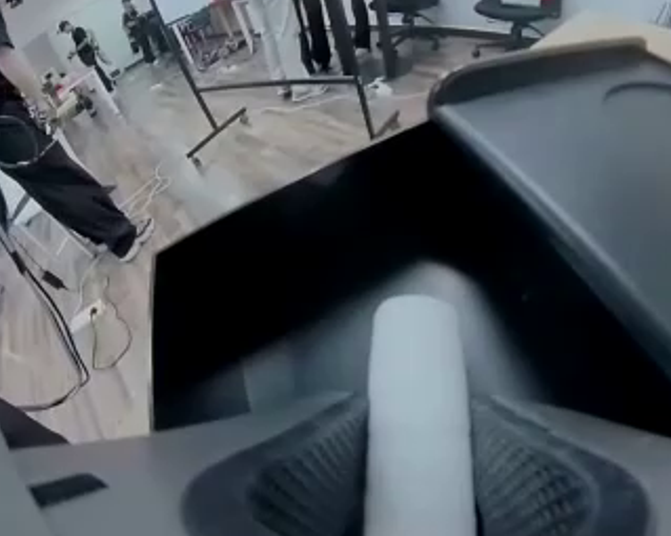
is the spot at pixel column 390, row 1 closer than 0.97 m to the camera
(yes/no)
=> no
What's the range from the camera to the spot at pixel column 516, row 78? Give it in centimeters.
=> approximately 11 cm
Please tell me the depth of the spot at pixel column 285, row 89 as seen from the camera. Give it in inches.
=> approximately 96 in
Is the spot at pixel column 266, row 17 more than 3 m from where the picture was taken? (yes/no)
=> no
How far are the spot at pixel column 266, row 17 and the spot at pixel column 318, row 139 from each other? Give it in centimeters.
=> approximately 91 cm
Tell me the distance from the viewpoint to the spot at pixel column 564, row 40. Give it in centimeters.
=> approximately 27 cm
